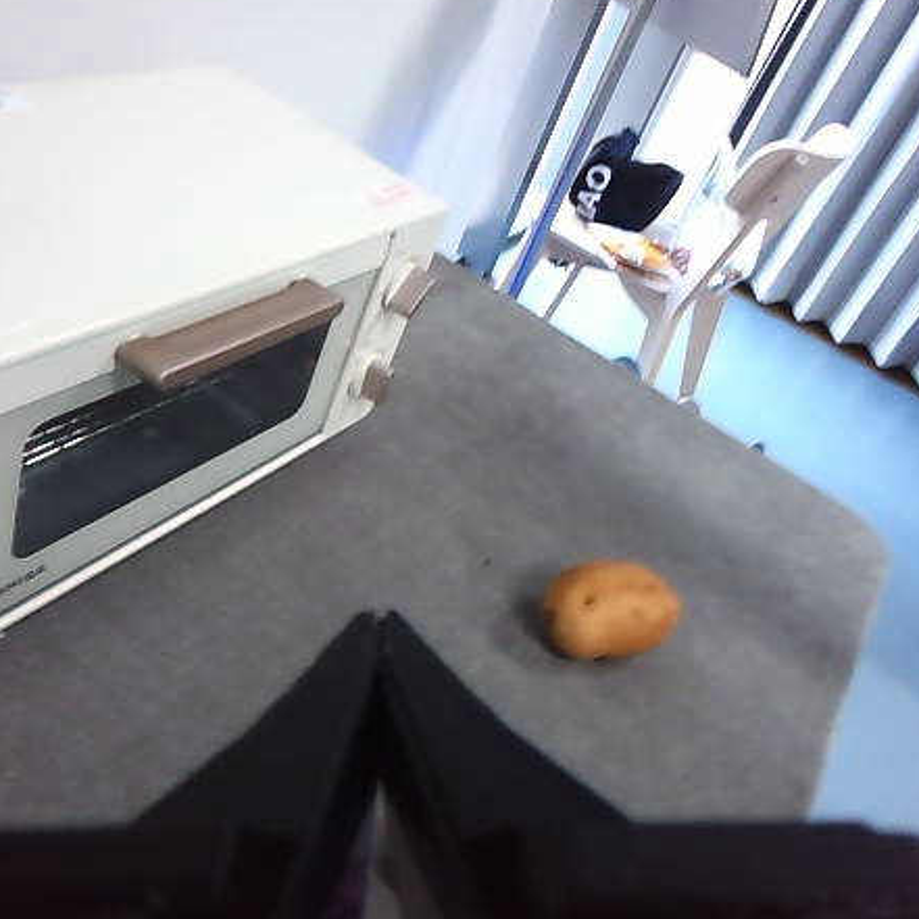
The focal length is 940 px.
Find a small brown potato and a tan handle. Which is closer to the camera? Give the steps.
Small brown potato: at (607, 607), depth ≈ 59.3 cm
Tan handle: at (174, 359), depth ≈ 41.0 cm
Depths: 41.0 < 59.3
Closer to the camera: tan handle
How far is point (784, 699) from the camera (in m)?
0.652
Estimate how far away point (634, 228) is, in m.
2.063
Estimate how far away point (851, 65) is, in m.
2.852
